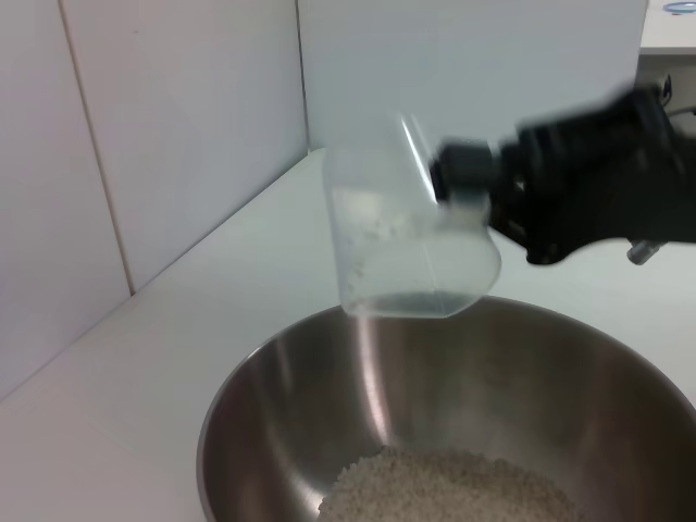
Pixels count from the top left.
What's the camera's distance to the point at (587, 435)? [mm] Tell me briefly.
Roughly 358 millimeters.

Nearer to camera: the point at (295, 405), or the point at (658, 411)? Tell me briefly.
The point at (658, 411) is nearer the lens.

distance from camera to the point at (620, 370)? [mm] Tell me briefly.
347 millimeters, roughly.

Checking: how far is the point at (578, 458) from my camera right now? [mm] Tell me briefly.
It's 361 millimeters away.

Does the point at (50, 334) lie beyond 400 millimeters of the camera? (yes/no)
Yes.

